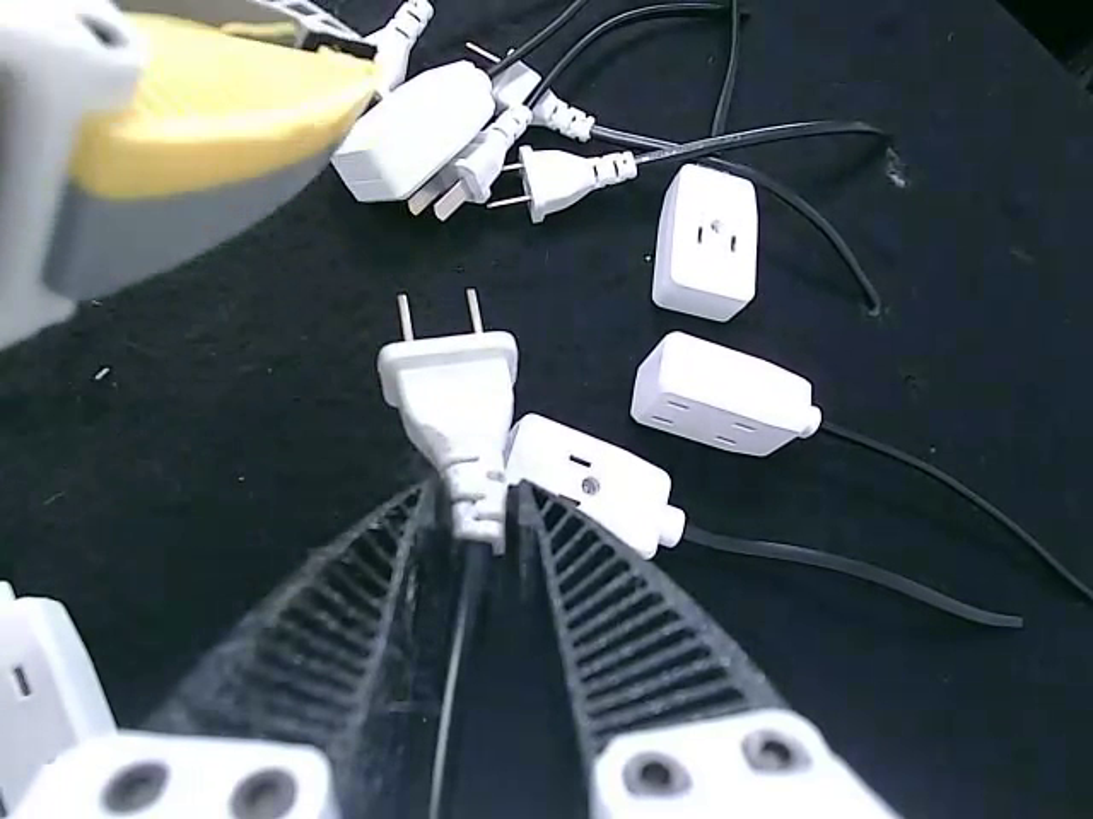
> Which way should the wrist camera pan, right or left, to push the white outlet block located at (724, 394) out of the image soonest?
left
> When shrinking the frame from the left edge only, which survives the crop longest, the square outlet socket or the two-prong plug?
the square outlet socket
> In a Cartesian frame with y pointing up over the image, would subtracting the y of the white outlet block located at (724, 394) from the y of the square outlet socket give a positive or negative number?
positive
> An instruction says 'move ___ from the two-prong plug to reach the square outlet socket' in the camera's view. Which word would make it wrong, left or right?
left
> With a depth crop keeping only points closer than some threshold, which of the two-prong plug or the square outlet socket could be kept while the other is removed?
the two-prong plug
